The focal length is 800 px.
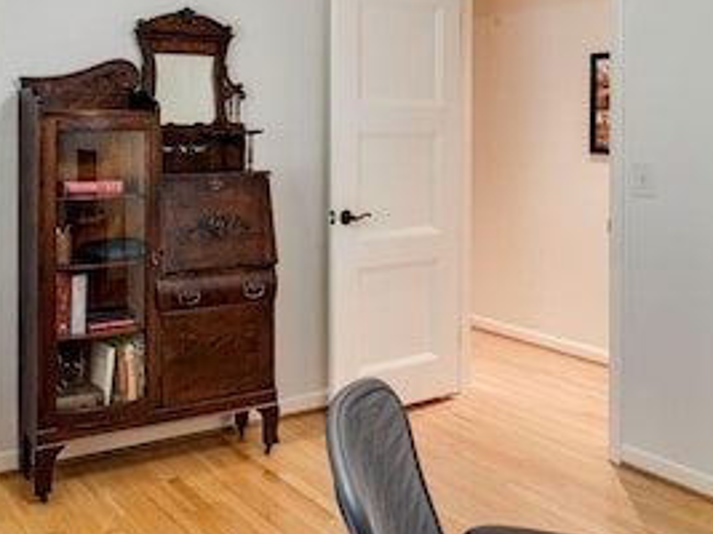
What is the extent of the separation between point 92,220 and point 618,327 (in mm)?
2167

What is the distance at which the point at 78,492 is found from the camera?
9.76ft

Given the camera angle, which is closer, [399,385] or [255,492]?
[255,492]

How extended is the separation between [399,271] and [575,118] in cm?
177

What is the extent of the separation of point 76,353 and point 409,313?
1671mm

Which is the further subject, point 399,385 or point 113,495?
point 399,385

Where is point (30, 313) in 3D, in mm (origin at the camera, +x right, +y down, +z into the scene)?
(-1222, 181, 2887)

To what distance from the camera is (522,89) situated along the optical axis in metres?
5.30

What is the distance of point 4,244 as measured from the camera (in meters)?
2.92

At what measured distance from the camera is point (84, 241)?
2940 millimetres

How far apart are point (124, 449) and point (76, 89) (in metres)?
1.51

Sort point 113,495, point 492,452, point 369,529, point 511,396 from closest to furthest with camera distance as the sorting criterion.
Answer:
1. point 369,529
2. point 113,495
3. point 492,452
4. point 511,396

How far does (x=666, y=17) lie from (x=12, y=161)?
2.59 metres

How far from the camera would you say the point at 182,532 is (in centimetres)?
277

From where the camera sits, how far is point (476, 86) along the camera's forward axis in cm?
557

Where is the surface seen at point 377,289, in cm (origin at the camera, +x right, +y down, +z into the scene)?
(7, 9, 389)

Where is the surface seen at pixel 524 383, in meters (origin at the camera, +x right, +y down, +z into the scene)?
(0.84, 0.58, 4.64)

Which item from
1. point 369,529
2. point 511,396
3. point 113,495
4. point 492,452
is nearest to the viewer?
point 369,529

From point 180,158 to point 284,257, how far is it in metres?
0.71

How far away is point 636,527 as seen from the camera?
3.09 metres

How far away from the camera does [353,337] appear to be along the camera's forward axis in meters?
3.80

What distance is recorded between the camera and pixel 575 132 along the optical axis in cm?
505

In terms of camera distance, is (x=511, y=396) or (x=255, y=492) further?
(x=511, y=396)
